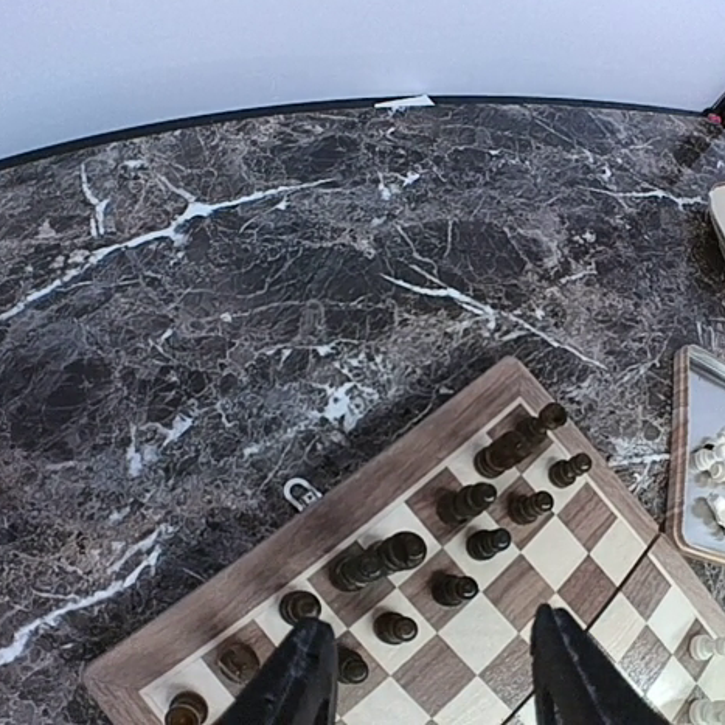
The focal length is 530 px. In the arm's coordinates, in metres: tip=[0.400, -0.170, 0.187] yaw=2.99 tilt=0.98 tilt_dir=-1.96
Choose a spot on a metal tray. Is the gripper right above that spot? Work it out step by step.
Metal tray: pixel (718, 395)
Where the gripper would land: (317, 631)
Gap right in the picture ≈ 0.312 m
Gap up in the picture ≈ 0.168 m
Picture right, in the arm's axes = (cos(yaw), sin(yaw)) = (cos(2.99), sin(2.99)) = (-0.989, 0.151)
Picture up, in the arm's axes = (-sin(yaw), cos(yaw)) = (-0.151, -0.989)
Move = gap right × picture right + gap up × picture up = 0.312 × (-0.989, 0.151) + 0.168 × (-0.151, -0.989) = (-0.334, -0.119) m
Target = tip + move = (0.400, -0.170) + (-0.334, -0.119) = (0.066, -0.289) m
Distance to move = √((-0.334)² + (-0.119)²) = 0.355 m
Lined up (within 0.02 m)? 0.355 ≥ 0.02, so no
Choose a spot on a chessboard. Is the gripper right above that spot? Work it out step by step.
Chessboard: pixel (593, 558)
Where the gripper would land: (317, 631)
Gap right in the picture ≈ 0.145 m
Gap up in the picture ≈ 0.037 m
Picture right, in the arm's axes = (cos(yaw), sin(yaw)) = (cos(2.99), sin(2.99)) = (-0.989, 0.151)
Picture up, in the arm's axes = (-sin(yaw), cos(yaw)) = (-0.151, -0.989)
Move = gap right × picture right + gap up × picture up = 0.145 × (-0.989, 0.151) + 0.037 × (-0.151, -0.989) = (-0.149, -0.015) m
Target = tip + move = (0.400, -0.170) + (-0.149, -0.015) = (0.251, -0.185) m
Distance to move = √((-0.149)² + (-0.015)²) = 0.150 m
Lined up (within 0.02 m)? 0.150 ≥ 0.02, so no
